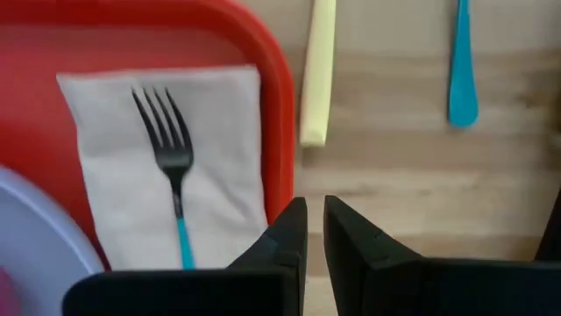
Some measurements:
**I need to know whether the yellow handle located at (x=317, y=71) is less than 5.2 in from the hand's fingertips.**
yes

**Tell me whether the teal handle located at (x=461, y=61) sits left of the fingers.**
no

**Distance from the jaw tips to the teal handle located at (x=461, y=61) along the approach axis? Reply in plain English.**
Counting only the direction the gripper points, the teal handle located at (x=461, y=61) is ahead of the jaw tips by 4.1 in.

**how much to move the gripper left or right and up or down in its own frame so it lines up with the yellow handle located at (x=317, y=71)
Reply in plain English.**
The in-plane displacement from the gripper axis to the yellow handle located at (x=317, y=71) amounts to 0.4 in right and 1.8 in up.

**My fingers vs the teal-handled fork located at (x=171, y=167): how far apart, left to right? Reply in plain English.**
I need to move sideways to line up with the teal-handled fork located at (x=171, y=167), and the move is 3.5 in left.

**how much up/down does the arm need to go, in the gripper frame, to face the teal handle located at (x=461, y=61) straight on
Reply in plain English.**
In the tool frame, the up-or-down offset from the tool line to the teal handle located at (x=461, y=61) is 2.0 in up.

